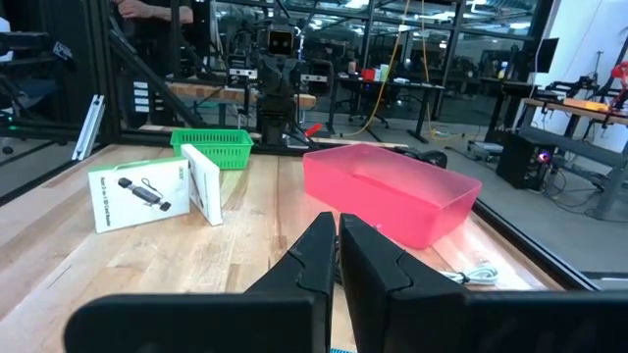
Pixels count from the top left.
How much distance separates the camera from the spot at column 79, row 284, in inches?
12.4 inches.

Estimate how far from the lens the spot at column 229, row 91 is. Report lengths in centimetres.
165.7 centimetres.

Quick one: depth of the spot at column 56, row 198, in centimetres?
46.2 centimetres.

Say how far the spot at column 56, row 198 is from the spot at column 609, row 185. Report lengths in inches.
139.7 inches.

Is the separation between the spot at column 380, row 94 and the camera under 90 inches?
No.

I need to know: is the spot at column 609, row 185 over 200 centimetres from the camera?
Yes.

